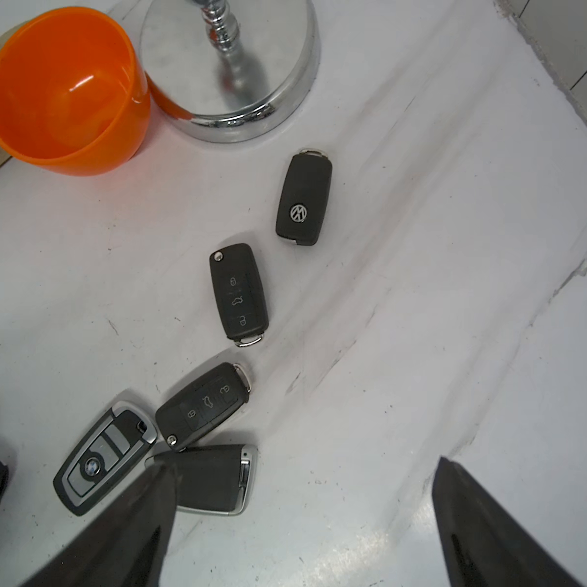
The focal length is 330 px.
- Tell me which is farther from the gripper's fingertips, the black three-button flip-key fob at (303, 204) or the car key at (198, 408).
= black three-button flip-key fob
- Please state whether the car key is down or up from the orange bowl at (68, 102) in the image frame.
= down
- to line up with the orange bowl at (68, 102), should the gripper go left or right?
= left
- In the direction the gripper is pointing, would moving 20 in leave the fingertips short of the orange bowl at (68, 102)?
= no
